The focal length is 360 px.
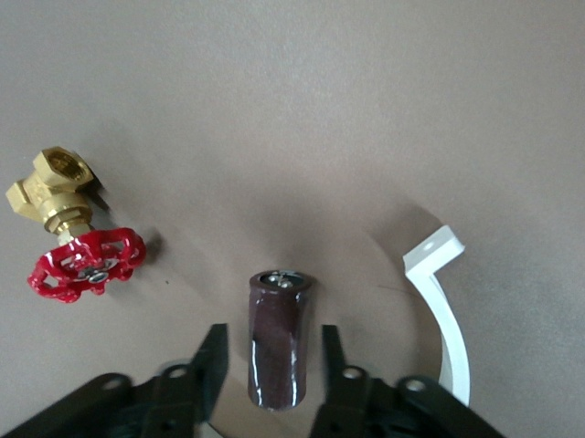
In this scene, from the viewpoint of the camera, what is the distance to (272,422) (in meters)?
0.200

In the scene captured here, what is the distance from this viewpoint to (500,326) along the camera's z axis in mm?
168

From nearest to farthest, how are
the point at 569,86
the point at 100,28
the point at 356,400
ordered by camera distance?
the point at 356,400, the point at 569,86, the point at 100,28

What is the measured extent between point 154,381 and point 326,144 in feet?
0.397

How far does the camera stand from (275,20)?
0.163m

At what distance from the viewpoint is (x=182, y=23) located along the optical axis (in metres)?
0.171

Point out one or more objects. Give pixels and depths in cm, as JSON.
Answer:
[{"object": "brown capacitor", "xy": [278, 351], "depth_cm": 16.1}]

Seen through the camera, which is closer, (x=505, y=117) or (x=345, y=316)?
(x=505, y=117)

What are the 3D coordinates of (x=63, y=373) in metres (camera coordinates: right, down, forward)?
(-0.147, 0.096, 0.222)

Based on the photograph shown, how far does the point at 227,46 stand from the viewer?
16.9 cm

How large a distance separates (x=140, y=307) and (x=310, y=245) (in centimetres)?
10.7

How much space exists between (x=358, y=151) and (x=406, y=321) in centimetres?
8.7

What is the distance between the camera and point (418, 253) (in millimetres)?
158

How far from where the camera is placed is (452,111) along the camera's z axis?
0.511 feet

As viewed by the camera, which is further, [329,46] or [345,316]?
[345,316]

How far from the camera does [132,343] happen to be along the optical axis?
208mm

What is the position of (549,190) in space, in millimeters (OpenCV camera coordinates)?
(112, -14, 154)

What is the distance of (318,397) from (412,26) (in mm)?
190
